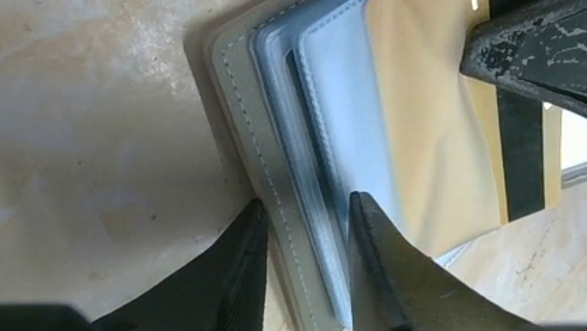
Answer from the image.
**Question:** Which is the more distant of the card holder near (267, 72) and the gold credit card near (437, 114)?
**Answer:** gold credit card

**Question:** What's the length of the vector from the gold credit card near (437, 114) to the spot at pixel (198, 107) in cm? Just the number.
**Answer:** 6.3

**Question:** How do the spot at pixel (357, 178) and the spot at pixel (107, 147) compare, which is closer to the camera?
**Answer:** spot at pixel (107, 147)

